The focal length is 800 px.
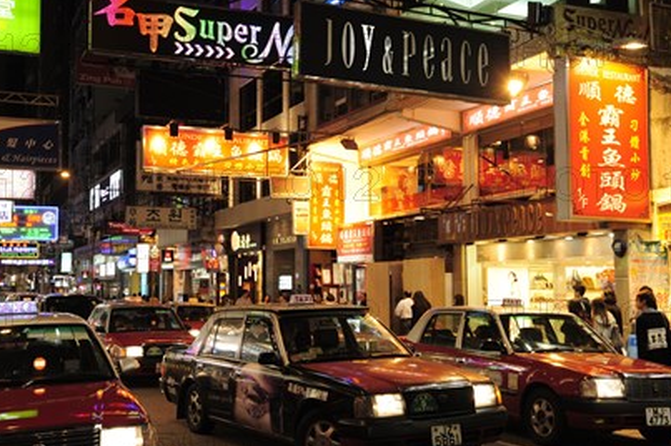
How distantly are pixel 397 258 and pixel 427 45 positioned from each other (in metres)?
11.6

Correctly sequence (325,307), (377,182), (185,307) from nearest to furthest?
(325,307)
(185,307)
(377,182)

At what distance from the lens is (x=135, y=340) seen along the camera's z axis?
46.8 feet

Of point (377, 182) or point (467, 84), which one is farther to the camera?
point (377, 182)

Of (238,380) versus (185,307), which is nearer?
(238,380)

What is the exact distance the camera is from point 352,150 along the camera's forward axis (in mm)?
24742

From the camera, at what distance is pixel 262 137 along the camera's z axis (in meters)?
24.7

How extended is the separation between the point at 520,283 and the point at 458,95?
7028mm

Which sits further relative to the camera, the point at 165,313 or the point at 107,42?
the point at 165,313

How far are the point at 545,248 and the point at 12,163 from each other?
1286 cm

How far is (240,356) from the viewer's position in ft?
29.6

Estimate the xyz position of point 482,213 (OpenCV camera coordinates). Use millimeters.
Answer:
(3486, -218, 19100)

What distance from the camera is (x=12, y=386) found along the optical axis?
20.5 feet

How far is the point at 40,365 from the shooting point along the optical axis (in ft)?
22.1

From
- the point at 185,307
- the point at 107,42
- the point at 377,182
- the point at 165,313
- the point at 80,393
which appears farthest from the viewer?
the point at 377,182

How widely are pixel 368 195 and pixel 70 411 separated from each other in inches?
772

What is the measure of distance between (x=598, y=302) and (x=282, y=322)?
6.61 meters

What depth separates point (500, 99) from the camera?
13.9 metres

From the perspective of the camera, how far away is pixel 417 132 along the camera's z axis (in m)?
22.1

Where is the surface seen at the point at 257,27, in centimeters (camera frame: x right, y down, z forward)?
(-144, -359, 1462)

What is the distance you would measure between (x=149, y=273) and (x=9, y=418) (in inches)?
1907

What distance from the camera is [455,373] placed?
7726mm

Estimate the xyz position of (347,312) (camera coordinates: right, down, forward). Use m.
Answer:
(0.13, 0.99, 8.87)
